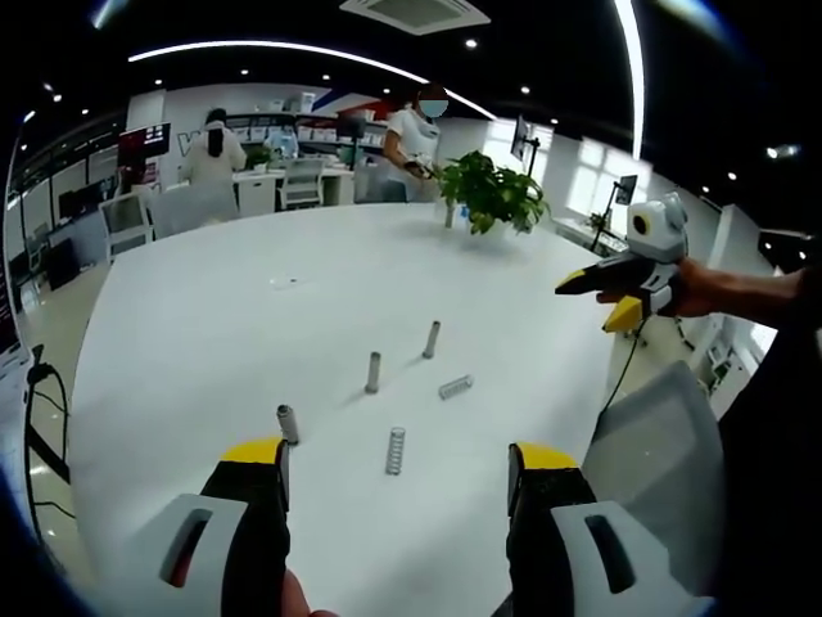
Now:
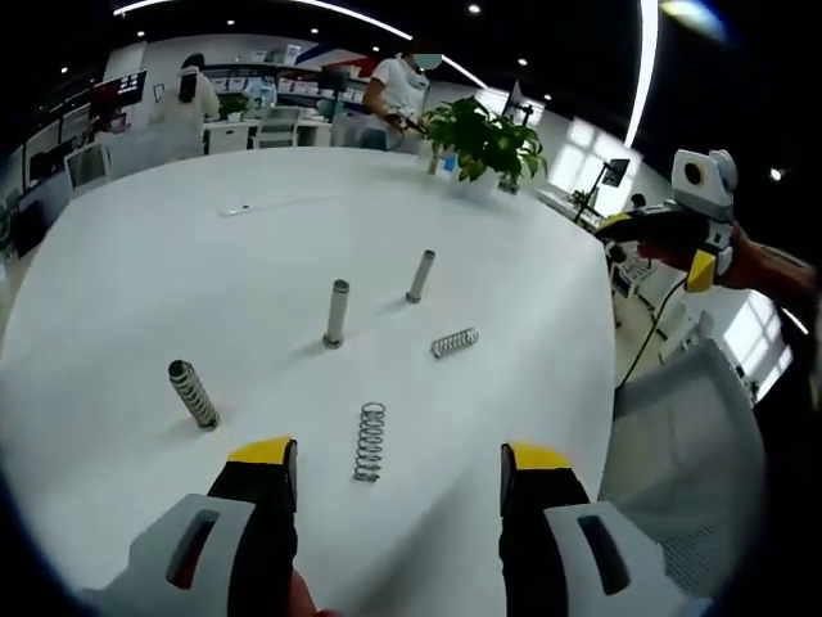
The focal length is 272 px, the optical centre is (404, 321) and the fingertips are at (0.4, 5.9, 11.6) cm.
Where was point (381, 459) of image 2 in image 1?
[403, 461]
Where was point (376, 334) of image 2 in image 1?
[401, 384]
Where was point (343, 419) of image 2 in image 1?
[379, 440]
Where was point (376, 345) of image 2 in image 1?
[401, 391]
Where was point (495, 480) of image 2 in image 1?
[500, 484]
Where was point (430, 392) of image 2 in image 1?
[440, 424]
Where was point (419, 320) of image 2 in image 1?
[431, 372]
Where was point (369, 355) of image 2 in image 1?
[396, 399]
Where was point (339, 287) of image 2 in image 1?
[376, 357]
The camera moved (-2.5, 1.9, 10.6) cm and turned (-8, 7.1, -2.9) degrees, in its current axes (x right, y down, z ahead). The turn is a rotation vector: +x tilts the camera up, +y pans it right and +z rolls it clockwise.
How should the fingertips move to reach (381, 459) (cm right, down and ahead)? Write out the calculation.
Match in image 1: (403, 461)
Lens distortion: too large to triangulate
Depth by eye ≈ 15.5 cm
Right of the camera ≈ -1.4 cm
Down from the camera ≈ 8.7 cm
From the fingertips = (right, down, depth) - fingertips = (-1.4, 8.7, 15.5) - (0.4, 5.9, 11.6) = (-1.8, 2.8, 3.9) cm
Would the fingertips close on that exact spot? no
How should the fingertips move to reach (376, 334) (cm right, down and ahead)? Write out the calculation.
Match in image 1: (401, 384)
Lens distortion: small
With the camera's turn undone = (401, 384) rotated by (8, -7.1, 2.9) degrees = (365, 344)
Disparity in x = 365 - 376 = -11 px
Pixels from centre = 365 - 404 = -39 px
Depth = (focal length · move right - pixels from centre · move ahead) / disparity = (272 · (-2.5) - (-39) · 10.6) / (-11) = (-680 - (-413.4)) / (-11) = -266.6 / (-11) = 24.2 cm
Right of the camera = (x - centre x) · depth / focal length = (376 - 404) · 24.2 / 272 = -2.5 cm
Down from the camera = (y - centre y) · depth / focal length = (334 - 321) · 24.2 / 272 = 1.2 cm
From the fingertips = (right, down, depth) - fingertips = (-2.5, 1.2, 24.2) - (0.4, 5.9, 11.6) = (-2.9, -4.7, 12.6) cm
Would the fingertips close on that exact spot? no
